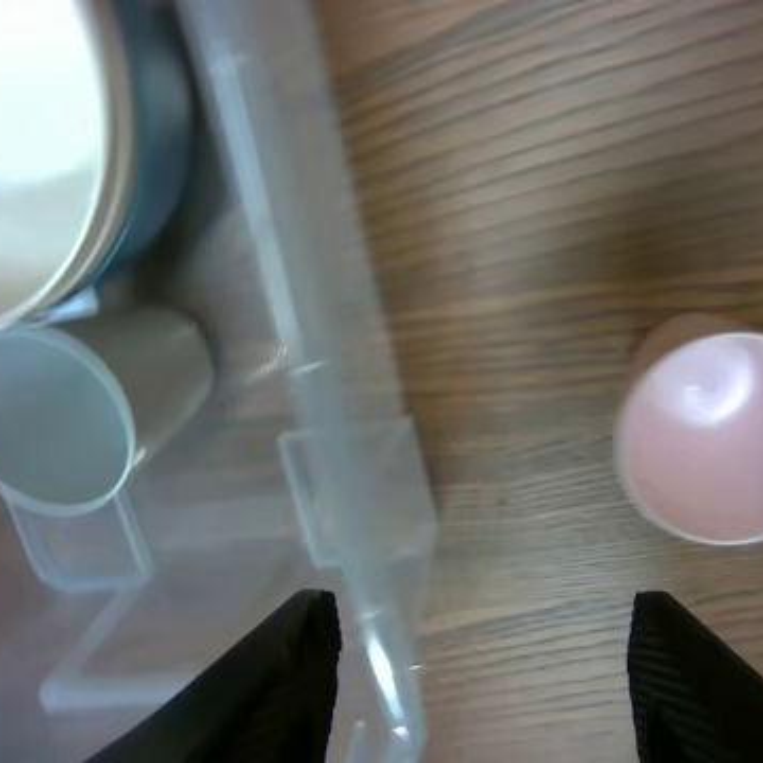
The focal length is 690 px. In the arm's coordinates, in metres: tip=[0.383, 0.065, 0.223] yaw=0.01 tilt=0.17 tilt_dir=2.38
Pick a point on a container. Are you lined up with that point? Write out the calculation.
Container: pixel (7, 626)
Where the gripper would land: (537, 303)
Offset right in the picture ≈ -0.318 m
Offset up in the picture ≈ -0.214 m
Picture right, in the arm's axes = (cos(yaw), sin(yaw)) = (cos(0.01), sin(0.01)) = (1.000, 0.010)
Picture up, in the arm's axes = (-sin(yaw), cos(yaw)) = (-0.010, 1.000)
Move = offset right × picture right + offset up × picture up = -0.318 × (1.000, 0.010) + (-0.214) × (-0.010, 1.000) = (-0.316, -0.217) m
Goal = tip + move = (0.383, 0.065) + (-0.316, -0.217) = (0.067, -0.152) m
Distance to move = √((-0.316)² + (-0.217)²) = 0.383 m
Lined up (within 0.02 m)? 0.383 ≥ 0.02, so no
